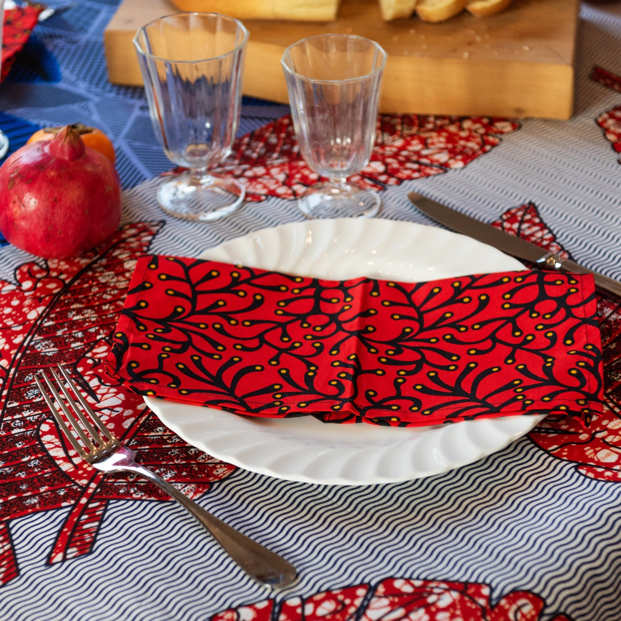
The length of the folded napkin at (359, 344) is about 29.5 cm.
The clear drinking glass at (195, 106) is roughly 6.8 cm across.
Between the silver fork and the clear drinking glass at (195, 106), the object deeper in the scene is the clear drinking glass.
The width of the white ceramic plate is 21.4 cm.
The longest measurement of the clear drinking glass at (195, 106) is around 15.6 cm.
